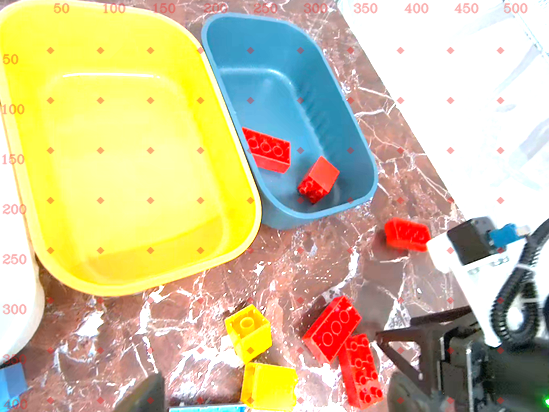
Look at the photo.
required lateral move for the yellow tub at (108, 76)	Left
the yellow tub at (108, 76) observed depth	29cm
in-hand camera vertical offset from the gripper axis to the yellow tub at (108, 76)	Up by 10cm
